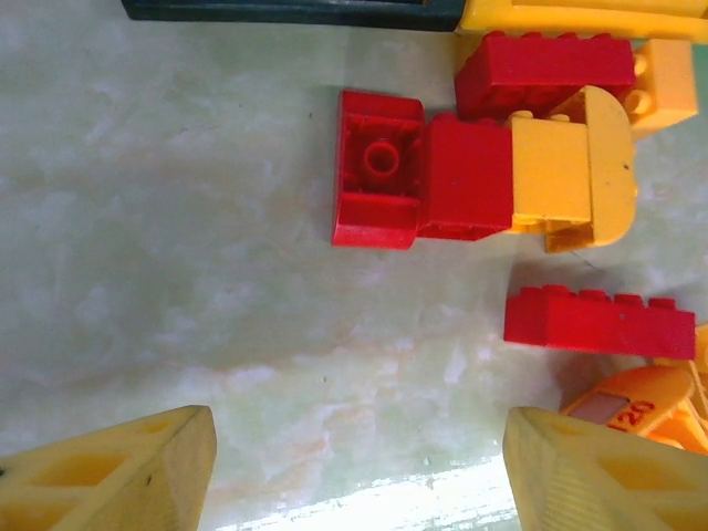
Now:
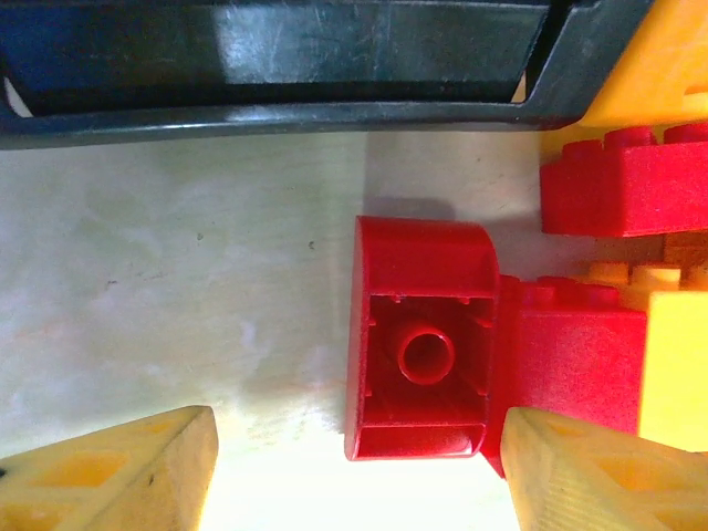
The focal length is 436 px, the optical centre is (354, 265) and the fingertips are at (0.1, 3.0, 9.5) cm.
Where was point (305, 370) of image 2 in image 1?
[305, 195]
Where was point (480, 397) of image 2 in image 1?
[416, 185]
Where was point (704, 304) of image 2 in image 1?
[547, 126]
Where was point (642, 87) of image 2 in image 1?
out of view
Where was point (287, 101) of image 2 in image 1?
out of view
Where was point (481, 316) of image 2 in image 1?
[415, 139]
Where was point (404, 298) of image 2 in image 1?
[366, 120]
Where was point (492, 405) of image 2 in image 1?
[423, 190]
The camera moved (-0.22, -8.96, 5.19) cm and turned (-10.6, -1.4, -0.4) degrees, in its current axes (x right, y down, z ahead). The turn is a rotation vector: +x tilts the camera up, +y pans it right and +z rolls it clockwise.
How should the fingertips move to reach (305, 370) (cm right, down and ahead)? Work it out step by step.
Match in image 1: (305, 195)
Lens distortion: small
With the camera's turn undone = (305, 195) rotated by (10.6, 1.4, 0.4) degrees = (314, 109)
Shift in y = 109 - 370 = -261 px
Pixels from centre = 109 - 265 = -156 px
Depth = (focal length · move down - pixels from centre · move ahead) / shift = (436 · (-8.96) - (-156) · 5.19) / (-261) = (-3906.56 - (-809.64)) / (-261) = -3096.92 / (-261) = 11.9 cm
Right of the camera = (x - centre x) · depth / focal length = (305 - 354) · 11.9 / 436 = -1.3 cm
Down from the camera = (y - centre y) · depth / focal length = (370 - 265) · 11.9 / 436 = 2.9 cm
Offset = (right, down, depth) - fingertips = (-1.3, 2.9, 11.9) - (0.1, 3.0, 9.5) = (-1.4, -0.1, 2.4) cm
Would the fingertips close on that exact spot? no
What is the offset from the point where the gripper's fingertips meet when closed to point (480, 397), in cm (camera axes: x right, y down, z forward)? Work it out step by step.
Match in image 1: (416, 185)
Lens distortion: small
With the camera's turn undone = (416, 185) rotated by (10.6, 1.4, 0.4) degrees = (431, 98)
Shift in y = 98 - 397 = -299 px
Pixels from centre = 98 - 265 = -167 px
Depth = (focal length · move down - pixels from centre · move ahead) / shift = (436 · (-8.96) - (-167) · 5.19) / (-299) = (-3906.56 - (-866.73)) / (-299) = -3039.83 / (-299) = 10.2 cm
Right of the camera = (x - centre x) · depth / focal length = (480 - 354) · 10.2 / 436 = 2.9 cm
Down from the camera = (y - centre y) · depth / focal length = (397 - 265) · 10.2 / 436 = 3.1 cm
Offset = (right, down, depth) - fingertips = (2.9, 3.1, 10.2) - (0.1, 3.0, 9.5) = (2.8, 0.1, 0.7) cm
Would the fingertips close on that exact spot? maybe
